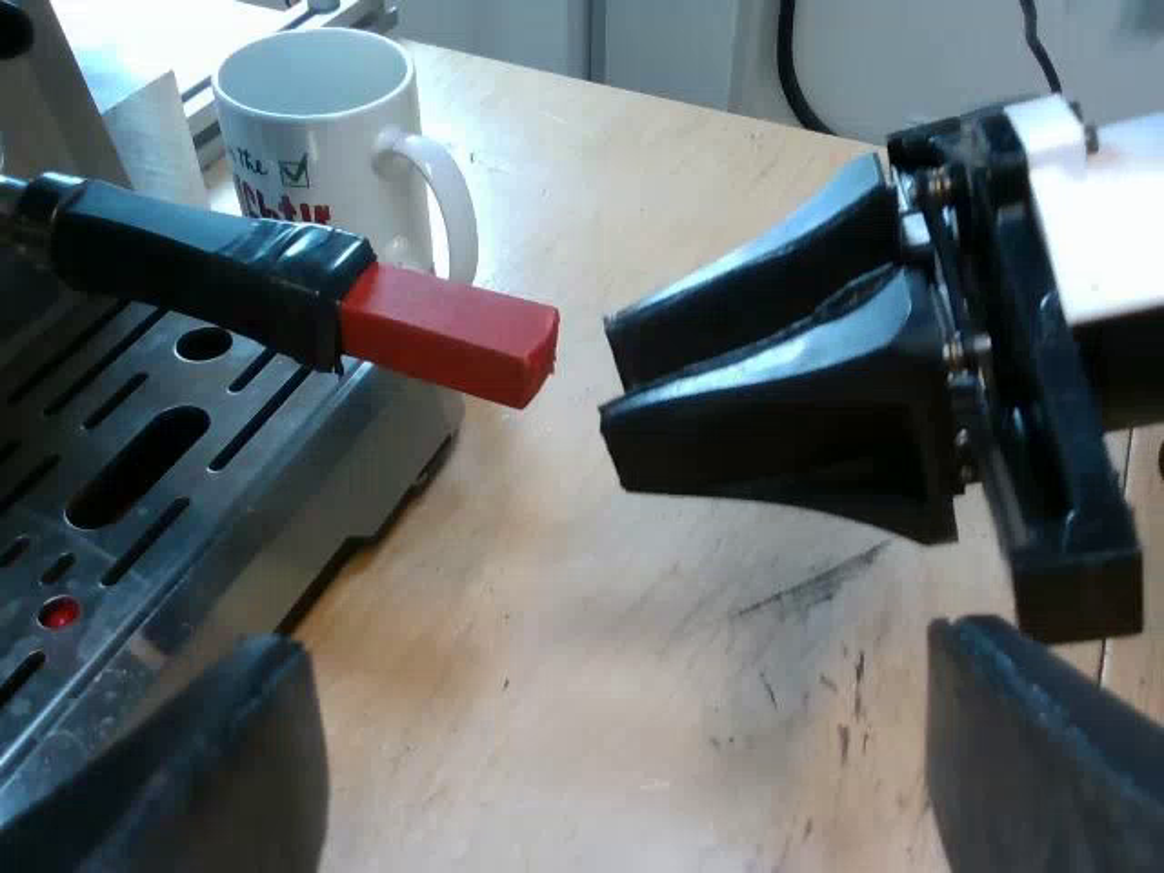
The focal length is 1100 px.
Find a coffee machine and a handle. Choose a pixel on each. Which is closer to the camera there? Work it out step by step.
Coffee machine: at (391, 437), depth: about 38.0 cm
Handle: at (202, 253), depth: about 24.5 cm
Comparison: 24.5 < 38.0
Closer to the camera: handle
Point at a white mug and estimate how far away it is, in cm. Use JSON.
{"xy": [321, 128], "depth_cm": 42.4}
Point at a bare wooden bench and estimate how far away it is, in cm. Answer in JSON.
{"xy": [637, 621], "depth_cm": 37.6}
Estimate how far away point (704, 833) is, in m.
0.32
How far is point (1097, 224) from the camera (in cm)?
19.7
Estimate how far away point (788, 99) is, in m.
1.45
